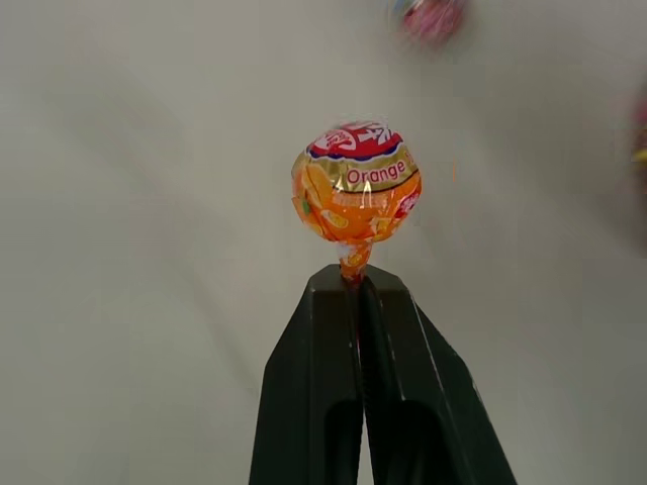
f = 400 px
- How far away from the viewer does the spot at pixel (196, 248) sit in centimeters? Round it. Number only.
= 13
- Judging from the image, how far is the spot at pixel (196, 288) from the spot at pixel (326, 192) in centimeters? Round it. Number only.
= 6
- At which pixel can you see an orange lollipop, and how far away, in centimeters?
= (356, 195), 8 cm
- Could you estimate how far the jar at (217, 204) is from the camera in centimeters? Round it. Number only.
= no jar in view
